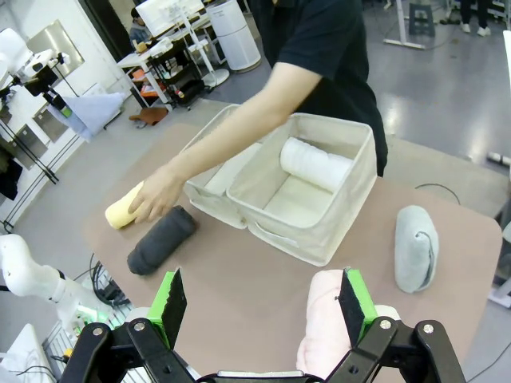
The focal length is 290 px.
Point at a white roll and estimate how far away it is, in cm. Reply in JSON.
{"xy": [320, 167], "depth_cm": 63.8}
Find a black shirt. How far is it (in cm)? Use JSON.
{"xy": [316, 36], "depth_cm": 49.4}
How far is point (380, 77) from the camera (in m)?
2.321
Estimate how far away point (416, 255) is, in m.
0.374
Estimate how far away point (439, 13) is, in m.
2.804
